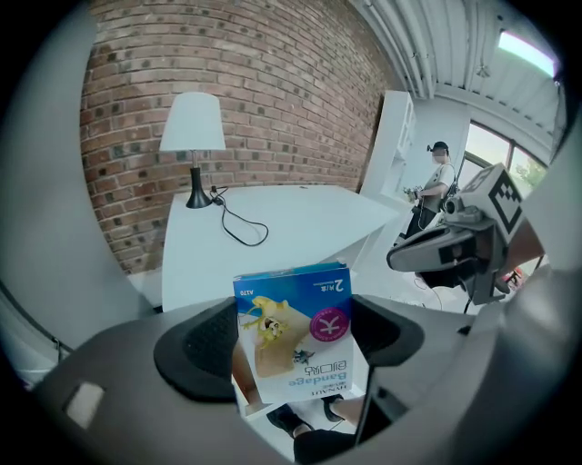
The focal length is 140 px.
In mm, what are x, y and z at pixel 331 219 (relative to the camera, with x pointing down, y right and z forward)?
(-45, 146, 521)

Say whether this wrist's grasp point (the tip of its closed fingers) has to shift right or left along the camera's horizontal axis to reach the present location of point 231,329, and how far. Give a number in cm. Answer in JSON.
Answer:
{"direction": "left", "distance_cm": 4.7}

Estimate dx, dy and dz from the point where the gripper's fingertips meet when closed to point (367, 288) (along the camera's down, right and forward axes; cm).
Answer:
(48.6, 68.2, 102.9)

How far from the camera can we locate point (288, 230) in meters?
0.400

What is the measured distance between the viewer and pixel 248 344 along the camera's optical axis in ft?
0.260

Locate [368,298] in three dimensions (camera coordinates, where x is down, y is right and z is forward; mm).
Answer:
(41, 46, 73)

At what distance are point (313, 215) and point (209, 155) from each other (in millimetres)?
547

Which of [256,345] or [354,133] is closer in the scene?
[256,345]

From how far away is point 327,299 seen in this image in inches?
3.29

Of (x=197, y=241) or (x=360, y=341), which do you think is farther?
(x=197, y=241)

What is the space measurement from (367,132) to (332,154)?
2.117 ft

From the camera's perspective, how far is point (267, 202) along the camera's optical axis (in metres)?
0.567

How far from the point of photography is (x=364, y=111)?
980 millimetres

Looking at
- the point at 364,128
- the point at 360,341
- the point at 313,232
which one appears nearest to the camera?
the point at 360,341

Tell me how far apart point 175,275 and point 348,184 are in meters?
1.578

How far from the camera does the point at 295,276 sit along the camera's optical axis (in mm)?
85

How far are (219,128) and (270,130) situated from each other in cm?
38.7

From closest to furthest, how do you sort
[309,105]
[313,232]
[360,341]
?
[360,341], [313,232], [309,105]

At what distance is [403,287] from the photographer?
118.1cm

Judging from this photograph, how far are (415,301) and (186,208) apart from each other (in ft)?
6.233

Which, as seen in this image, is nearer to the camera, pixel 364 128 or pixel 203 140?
pixel 203 140

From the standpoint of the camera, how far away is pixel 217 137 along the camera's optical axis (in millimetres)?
339

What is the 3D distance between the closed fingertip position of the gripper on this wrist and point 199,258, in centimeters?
24.5

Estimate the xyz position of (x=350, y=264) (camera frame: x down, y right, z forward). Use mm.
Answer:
(228, 380, 870)

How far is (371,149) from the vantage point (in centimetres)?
137.1

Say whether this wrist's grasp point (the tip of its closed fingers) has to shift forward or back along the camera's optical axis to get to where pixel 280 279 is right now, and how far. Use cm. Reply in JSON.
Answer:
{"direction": "back", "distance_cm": 2.5}

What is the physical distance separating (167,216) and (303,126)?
916 mm
